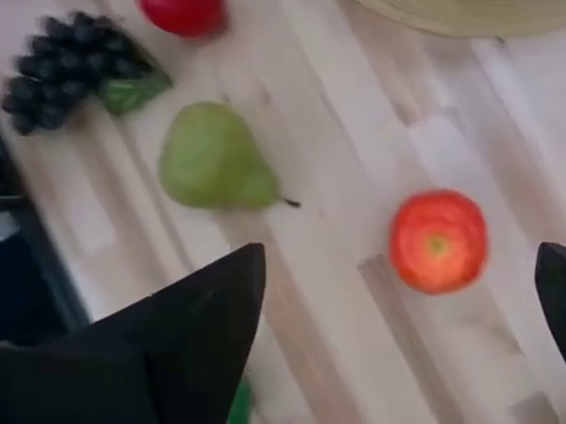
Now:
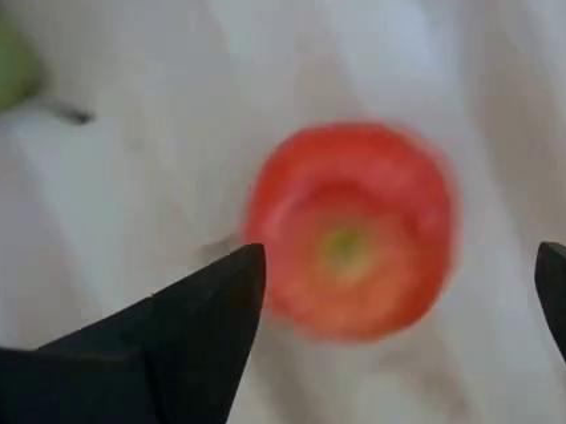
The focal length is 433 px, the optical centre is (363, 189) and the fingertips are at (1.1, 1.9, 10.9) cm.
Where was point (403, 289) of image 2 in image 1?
[465, 261]
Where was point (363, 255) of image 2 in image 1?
[445, 247]
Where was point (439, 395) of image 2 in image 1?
[499, 339]
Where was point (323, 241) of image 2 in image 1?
[427, 242]
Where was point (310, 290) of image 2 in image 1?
[422, 266]
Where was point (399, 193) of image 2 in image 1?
[457, 218]
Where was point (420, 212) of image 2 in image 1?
[471, 226]
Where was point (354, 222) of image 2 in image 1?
[439, 233]
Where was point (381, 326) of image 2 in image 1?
[456, 281]
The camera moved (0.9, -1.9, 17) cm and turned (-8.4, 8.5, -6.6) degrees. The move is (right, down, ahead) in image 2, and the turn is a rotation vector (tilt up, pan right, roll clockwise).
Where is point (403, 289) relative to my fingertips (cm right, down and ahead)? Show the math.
Match in image 1: (465, 261)
Lens distortion: small
Without the rotation = (465, 261) rotated by (8.4, -8.5, 6.6) degrees = (393, 203)
Parallax in y = 203 - 289 = -86 px
Pixels from centre = 203 - 189 = 14 px
Depth = (focal length * move down - pixels from centre * move ahead) / parallax = (433 * (-1.9) - 14 * 17) / (-86) = (-822.7 - 238) / (-86) = -1060.7 / (-86) = 12.3 cm
Right of the camera = (x - centre x) * depth / focal length = (403 - 363) * 12.3 / 433 = 1.1 cm
Down from the camera = (y - centre y) * depth / focal length = (289 - 189) * 12.3 / 433 = 2.8 cm
Offset = (right, down, depth) - fingertips = (1.1, 2.8, 12.3) - (1.1, 1.9, 10.9) = (0.0, 0.9, 1.4) cm
Would closing now pinch that exact spot? maybe
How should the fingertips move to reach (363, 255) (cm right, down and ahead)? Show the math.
Match in image 1: (445, 247)
Lens distortion: small
Without the rotation = (445, 247) rotated by (8.4, -8.5, 6.6) degrees = (376, 188)
Parallax in y = 188 - 255 = -67 px
Pixels from centre = 188 - 189 = -1 px
Depth = (focal length * move down - pixels from centre * move ahead) / parallax = (433 * (-1.9) - (-1) * 17) / (-67) = (-822.7 - (-17)) / (-67) = -805.7 / (-67) = 12.0 cm
Right of the camera = (x - centre x) * depth / focal length = (363 - 363) * 12.0 / 433 = 0.0 cm
Down from the camera = (y - centre y) * depth / focal length = (255 - 189) * 12.0 / 433 = 1.8 cm
Offset = (right, down, depth) - fingertips = (0.0, 1.8, 12.0) - (1.1, 1.9, 10.9) = (-1.1, -0.1, 1.1) cm
Would closing now pinch that exact spot? maybe
